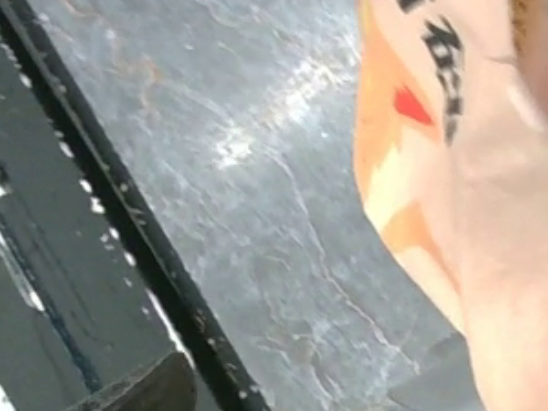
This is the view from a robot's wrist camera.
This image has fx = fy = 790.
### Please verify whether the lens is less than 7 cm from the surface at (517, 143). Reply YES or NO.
NO.

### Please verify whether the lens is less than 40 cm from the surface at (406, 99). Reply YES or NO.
YES.

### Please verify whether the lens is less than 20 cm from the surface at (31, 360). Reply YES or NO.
NO.

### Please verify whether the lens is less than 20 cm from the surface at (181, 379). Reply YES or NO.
YES.

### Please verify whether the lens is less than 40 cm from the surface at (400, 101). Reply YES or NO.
YES.

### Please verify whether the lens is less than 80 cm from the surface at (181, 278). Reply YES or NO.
YES.

